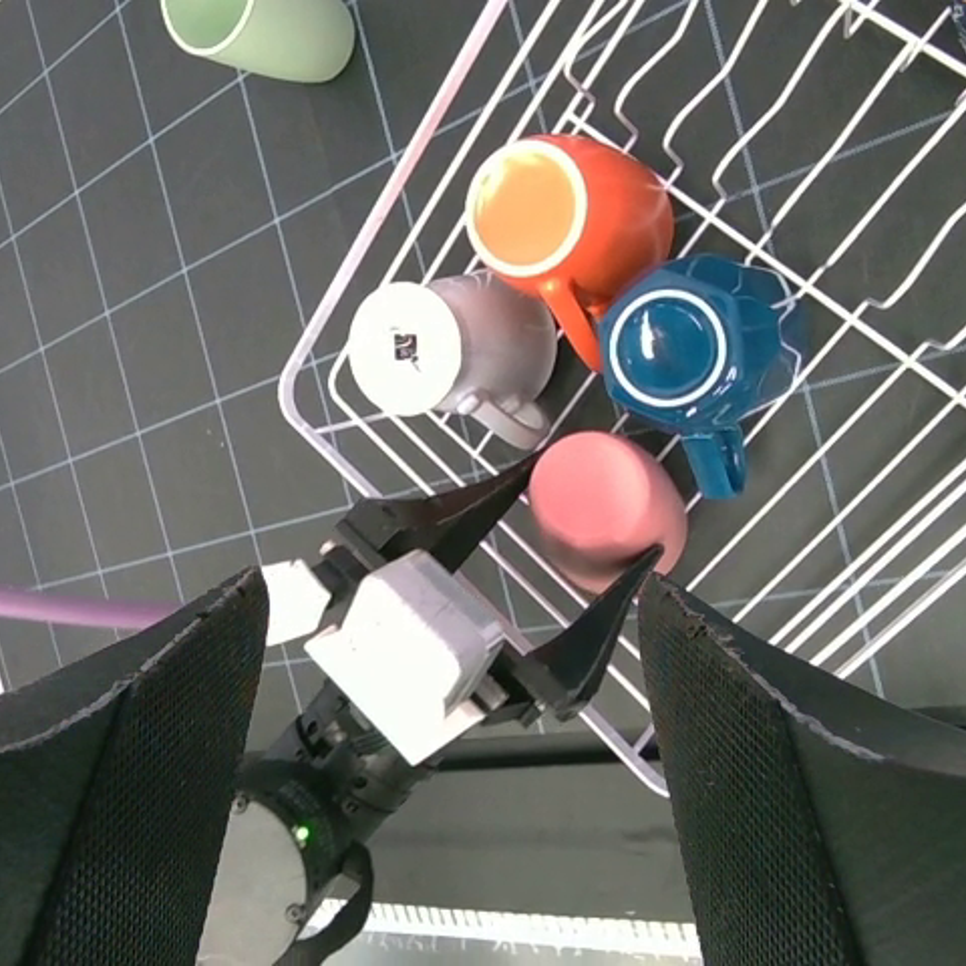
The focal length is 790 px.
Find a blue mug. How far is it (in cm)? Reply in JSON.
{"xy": [701, 343], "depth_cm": 30.9}
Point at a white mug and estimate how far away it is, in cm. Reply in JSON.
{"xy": [459, 343], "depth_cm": 37.9}
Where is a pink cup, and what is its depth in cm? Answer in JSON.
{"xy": [604, 502], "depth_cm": 34.6}
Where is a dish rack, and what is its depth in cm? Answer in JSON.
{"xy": [920, 437], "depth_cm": 39.1}
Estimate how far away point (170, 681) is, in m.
0.096
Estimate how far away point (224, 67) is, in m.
0.583
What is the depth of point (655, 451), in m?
0.461
